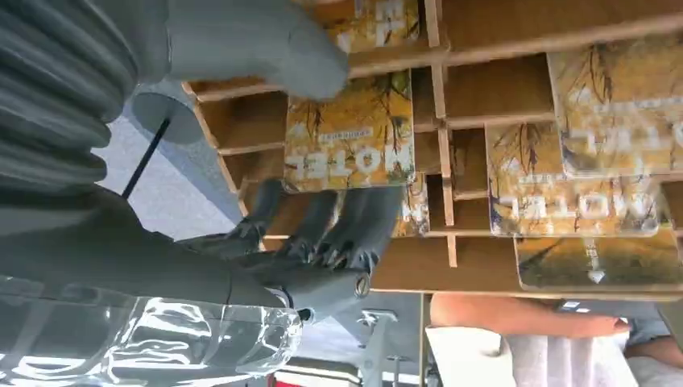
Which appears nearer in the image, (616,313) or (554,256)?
(554,256)

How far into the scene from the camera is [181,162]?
1667 mm

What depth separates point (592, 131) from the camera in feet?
0.369

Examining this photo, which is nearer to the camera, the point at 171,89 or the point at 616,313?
the point at 616,313

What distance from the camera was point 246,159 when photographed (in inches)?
6.90

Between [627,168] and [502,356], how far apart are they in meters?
0.462

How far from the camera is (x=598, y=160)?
0.360ft

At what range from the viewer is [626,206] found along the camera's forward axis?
0.123 meters

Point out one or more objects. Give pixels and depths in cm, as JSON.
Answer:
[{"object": "yellow hotel card", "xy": [350, 138], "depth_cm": 13.8}]

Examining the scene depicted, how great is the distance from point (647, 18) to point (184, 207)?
2.216 meters

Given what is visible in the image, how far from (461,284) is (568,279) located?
4.6 cm

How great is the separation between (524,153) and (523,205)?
0.021 meters

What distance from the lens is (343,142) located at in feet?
0.453

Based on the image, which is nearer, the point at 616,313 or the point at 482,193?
the point at 482,193

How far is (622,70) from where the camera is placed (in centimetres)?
11.4

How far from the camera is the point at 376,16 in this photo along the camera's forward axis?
13.0 cm

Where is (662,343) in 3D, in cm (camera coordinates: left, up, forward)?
(-65.3, -30.1, 70.5)

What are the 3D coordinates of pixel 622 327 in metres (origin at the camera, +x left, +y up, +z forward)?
(-0.475, -0.224, 0.586)
